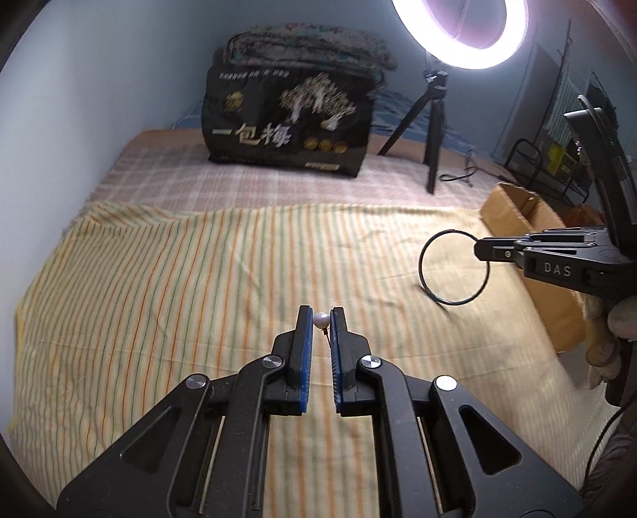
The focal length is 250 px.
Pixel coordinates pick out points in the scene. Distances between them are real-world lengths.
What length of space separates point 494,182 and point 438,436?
61.0 cm

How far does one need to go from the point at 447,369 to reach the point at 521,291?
6.81 inches

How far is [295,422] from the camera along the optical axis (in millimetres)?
130

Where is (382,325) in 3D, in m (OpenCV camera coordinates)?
(0.052, 0.060, 0.190)

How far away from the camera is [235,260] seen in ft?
0.690

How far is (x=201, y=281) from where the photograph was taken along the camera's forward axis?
0.189m

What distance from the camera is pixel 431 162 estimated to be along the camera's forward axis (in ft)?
1.146

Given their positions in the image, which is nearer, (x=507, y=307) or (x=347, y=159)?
(x=507, y=307)

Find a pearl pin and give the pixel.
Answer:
[320, 320]

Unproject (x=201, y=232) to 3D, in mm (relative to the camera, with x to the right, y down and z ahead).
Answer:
(-117, -19, 224)

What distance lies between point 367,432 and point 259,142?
34.0cm

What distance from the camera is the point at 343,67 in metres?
0.828

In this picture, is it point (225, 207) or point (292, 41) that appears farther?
point (292, 41)

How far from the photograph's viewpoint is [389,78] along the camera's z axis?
49.79 inches

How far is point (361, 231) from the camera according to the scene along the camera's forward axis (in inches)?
10.27

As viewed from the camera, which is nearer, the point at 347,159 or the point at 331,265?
the point at 331,265

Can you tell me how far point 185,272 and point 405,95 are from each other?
1742 millimetres

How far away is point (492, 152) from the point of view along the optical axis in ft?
5.587
